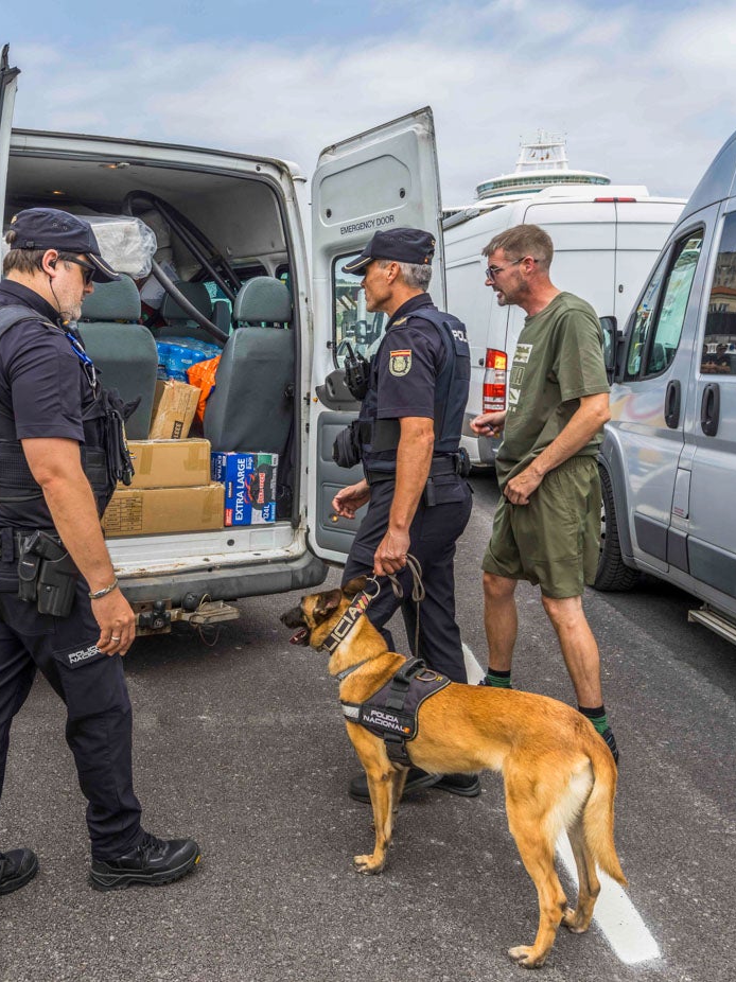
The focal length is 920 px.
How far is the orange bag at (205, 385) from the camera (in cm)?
504.7
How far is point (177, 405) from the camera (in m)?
4.723
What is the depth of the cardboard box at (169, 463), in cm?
426.6
